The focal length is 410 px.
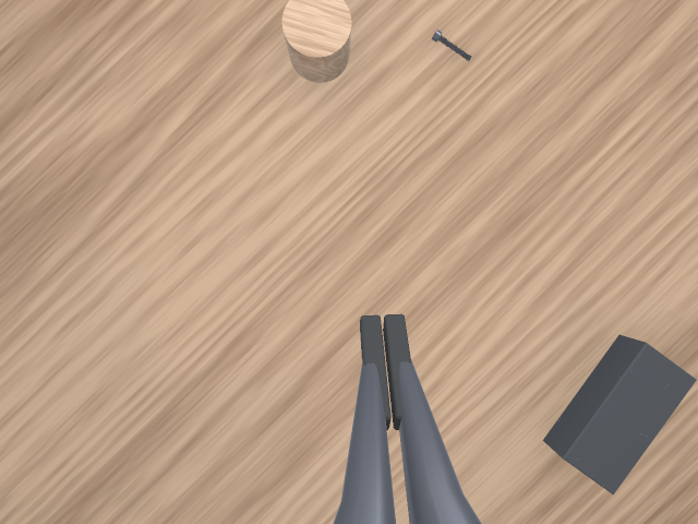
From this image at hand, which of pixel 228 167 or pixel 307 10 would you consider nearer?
pixel 307 10

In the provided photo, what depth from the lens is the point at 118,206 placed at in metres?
0.259

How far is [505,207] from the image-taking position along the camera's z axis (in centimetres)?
26.5

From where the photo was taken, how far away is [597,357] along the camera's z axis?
26.9 centimetres

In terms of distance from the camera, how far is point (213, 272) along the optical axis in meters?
0.261

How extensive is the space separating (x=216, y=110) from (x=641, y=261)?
11.36 inches

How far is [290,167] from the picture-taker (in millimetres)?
261

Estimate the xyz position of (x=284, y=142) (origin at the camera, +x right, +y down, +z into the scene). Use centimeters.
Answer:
(-4.1, -7.5, 26.1)

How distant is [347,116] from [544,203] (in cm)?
13.8

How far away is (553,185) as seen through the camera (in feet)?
0.873

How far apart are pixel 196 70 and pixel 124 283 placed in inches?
5.52

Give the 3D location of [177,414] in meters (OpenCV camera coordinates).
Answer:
(-0.109, 0.096, 0.263)

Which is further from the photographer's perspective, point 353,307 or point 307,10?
point 353,307

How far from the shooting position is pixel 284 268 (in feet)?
0.861

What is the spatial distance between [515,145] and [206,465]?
283 millimetres

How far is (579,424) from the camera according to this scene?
0.821 feet
